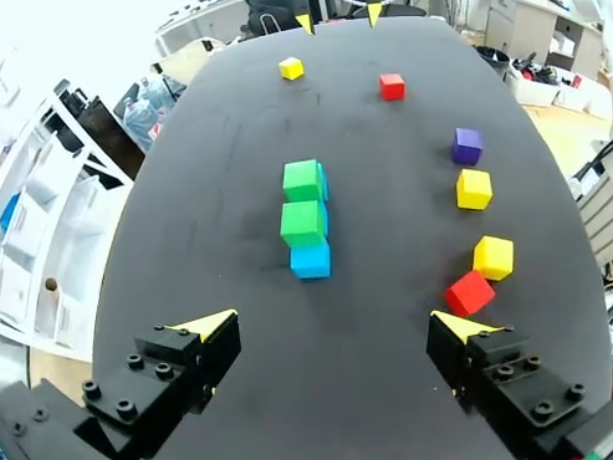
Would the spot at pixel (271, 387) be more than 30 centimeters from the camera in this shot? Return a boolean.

False

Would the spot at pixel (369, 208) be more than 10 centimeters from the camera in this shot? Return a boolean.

True

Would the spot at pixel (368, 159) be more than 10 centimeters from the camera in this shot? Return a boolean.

True

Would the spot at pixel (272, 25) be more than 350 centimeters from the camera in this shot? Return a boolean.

False

